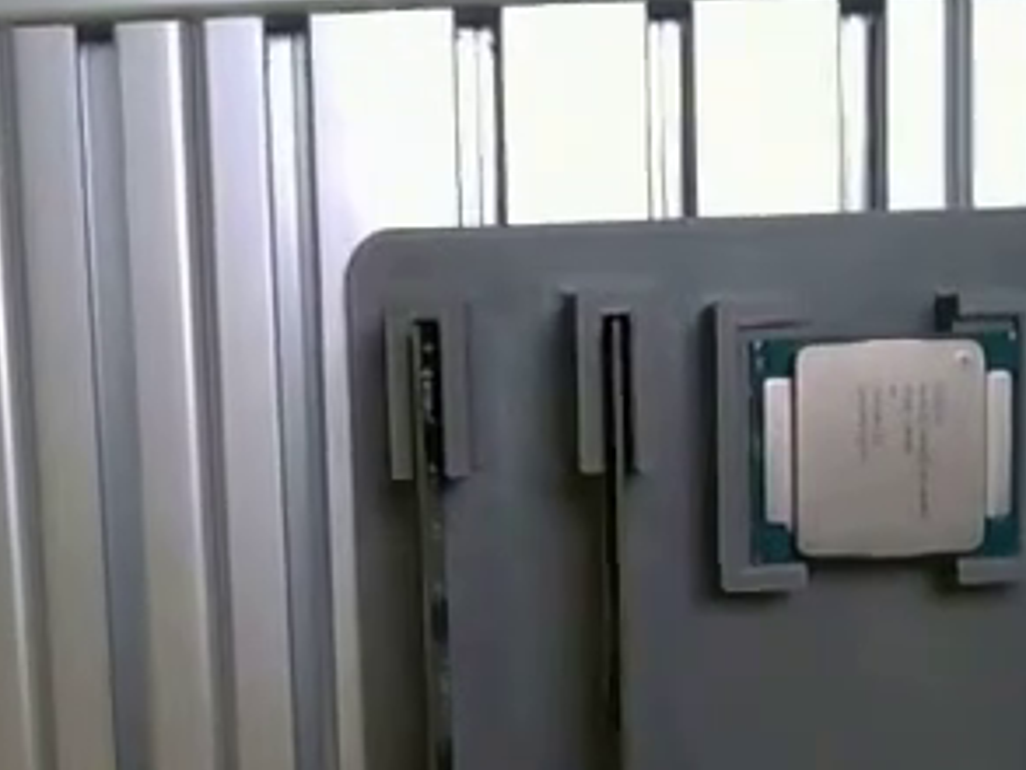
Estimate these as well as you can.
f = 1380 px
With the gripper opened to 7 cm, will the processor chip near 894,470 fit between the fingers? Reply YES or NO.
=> YES
